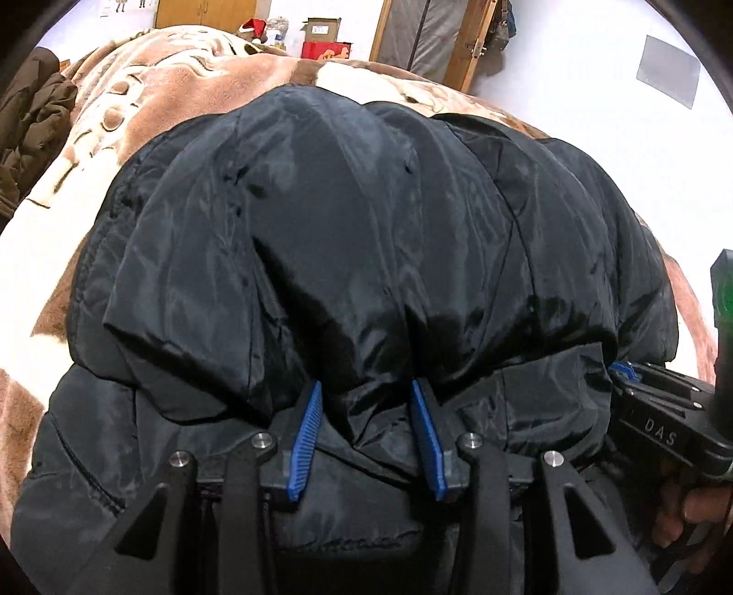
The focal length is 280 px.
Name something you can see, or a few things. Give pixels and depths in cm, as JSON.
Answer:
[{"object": "large black padded jacket", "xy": [367, 238], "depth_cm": 9.5}]

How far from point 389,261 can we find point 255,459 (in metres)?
0.076

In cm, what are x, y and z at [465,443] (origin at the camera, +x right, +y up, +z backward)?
(3.0, -3.7, -7.1)

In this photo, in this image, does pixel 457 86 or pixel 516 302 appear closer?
pixel 516 302

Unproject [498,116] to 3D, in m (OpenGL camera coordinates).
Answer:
(0.437, 0.632, -0.661)

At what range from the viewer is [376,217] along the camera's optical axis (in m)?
0.098

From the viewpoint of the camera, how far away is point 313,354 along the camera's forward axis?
98mm

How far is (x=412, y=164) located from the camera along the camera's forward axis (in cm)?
11.3

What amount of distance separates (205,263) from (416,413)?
0.088 metres

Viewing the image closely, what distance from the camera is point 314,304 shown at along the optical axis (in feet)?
0.295

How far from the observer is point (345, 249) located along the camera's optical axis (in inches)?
3.70

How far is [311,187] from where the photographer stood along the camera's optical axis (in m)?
0.097

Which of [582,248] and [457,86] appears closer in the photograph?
[582,248]

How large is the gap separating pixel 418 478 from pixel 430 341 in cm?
4.7

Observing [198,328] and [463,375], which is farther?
[463,375]

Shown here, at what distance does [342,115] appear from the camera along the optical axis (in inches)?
4.36

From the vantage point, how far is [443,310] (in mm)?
93
